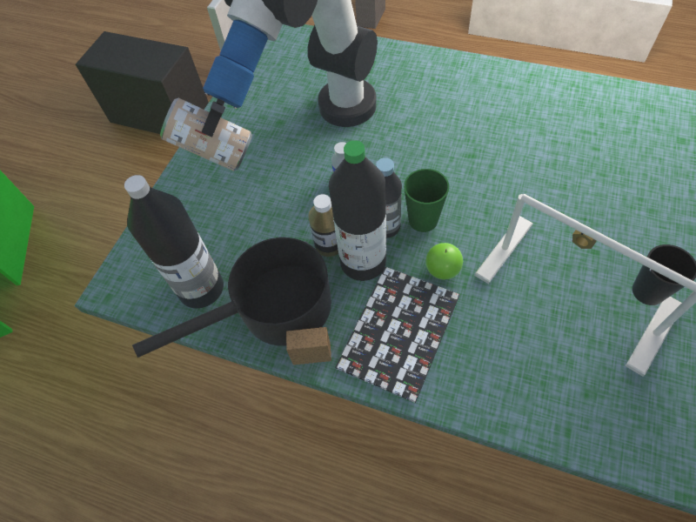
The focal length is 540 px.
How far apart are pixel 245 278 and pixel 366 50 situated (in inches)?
20.36

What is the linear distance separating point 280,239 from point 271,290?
10.7 cm

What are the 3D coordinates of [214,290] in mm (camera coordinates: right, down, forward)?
(-244, 53, 989)

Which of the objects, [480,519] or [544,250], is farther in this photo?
[480,519]

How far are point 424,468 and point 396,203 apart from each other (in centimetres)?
91.3

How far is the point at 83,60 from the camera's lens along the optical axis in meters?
2.094

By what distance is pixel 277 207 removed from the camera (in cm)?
111.4

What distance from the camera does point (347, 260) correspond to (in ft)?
3.165

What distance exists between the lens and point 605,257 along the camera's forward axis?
100.5 centimetres

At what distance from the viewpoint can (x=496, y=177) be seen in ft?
3.662

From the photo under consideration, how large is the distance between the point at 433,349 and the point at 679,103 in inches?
31.88

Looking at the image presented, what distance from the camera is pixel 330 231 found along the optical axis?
0.974 m

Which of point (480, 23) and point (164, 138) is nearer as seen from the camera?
point (164, 138)

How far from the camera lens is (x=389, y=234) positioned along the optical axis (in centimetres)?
104.8

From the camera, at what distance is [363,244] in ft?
2.970

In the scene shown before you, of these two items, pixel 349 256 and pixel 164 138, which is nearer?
pixel 164 138

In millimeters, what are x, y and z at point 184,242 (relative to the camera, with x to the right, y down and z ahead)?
(-255, -29, 848)
